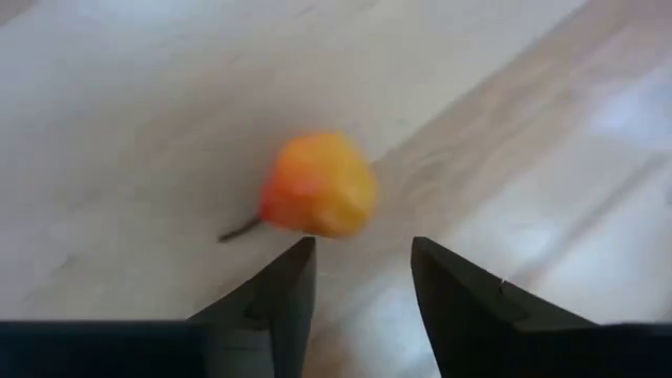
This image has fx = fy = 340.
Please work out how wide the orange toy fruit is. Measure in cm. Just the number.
3.4
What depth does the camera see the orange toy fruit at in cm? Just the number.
10.0
